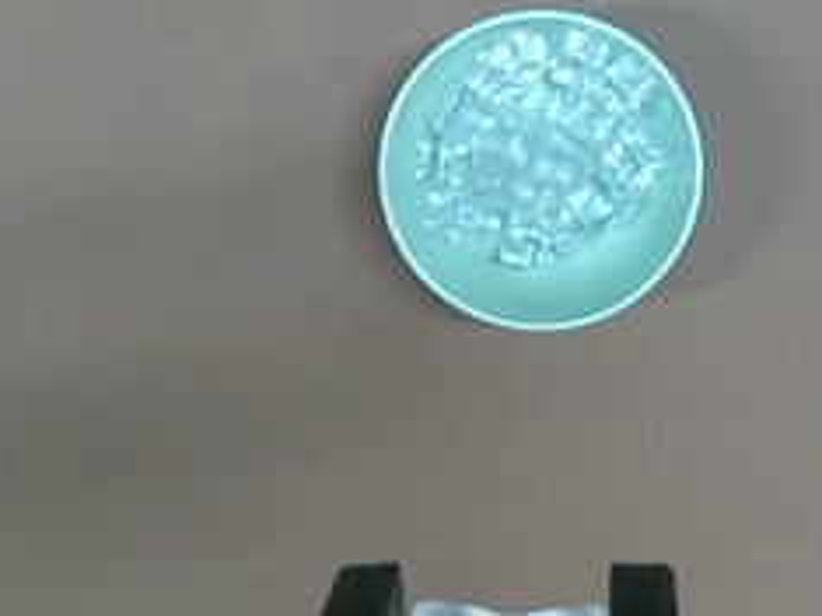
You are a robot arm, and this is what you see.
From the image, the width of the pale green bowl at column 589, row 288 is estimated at 13.6 cm.
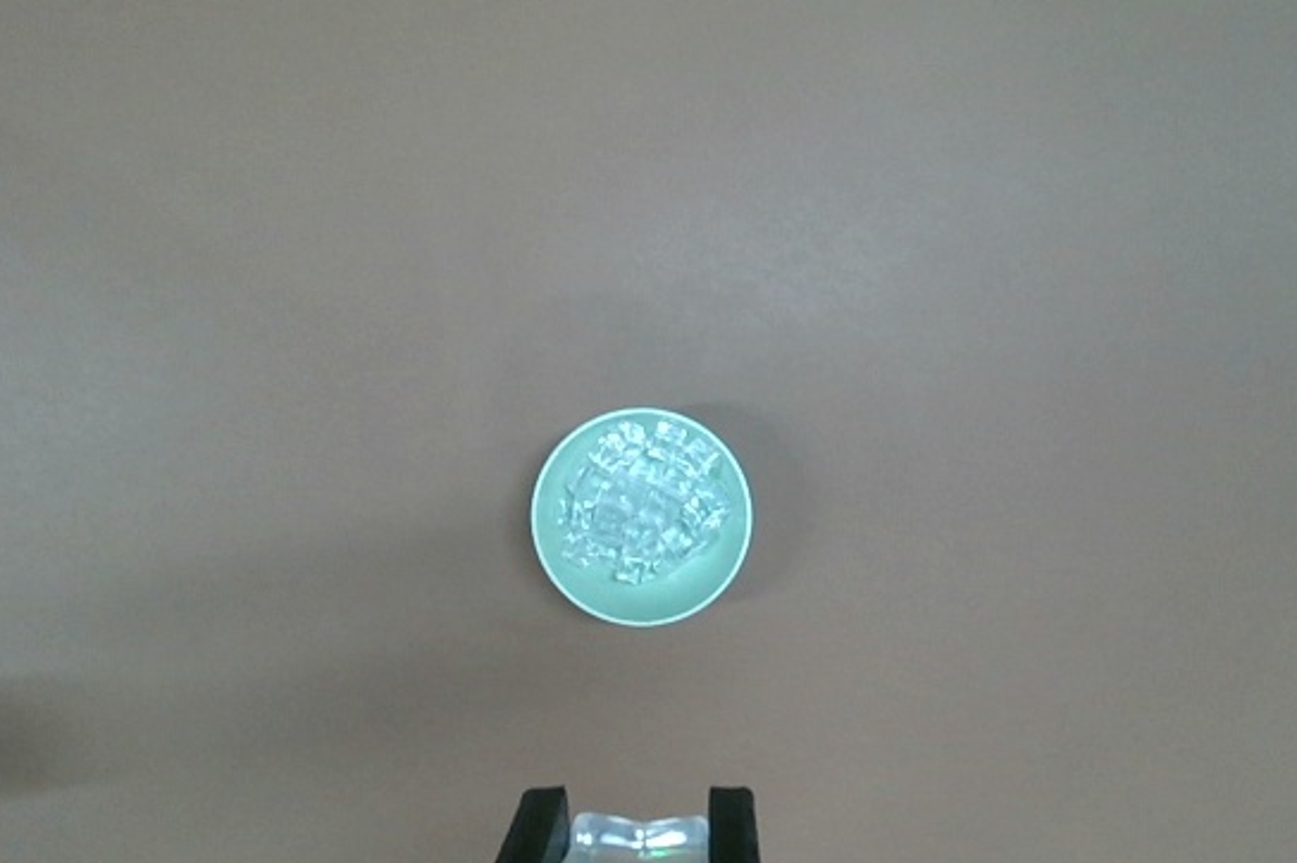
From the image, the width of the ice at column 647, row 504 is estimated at 9.5 cm.
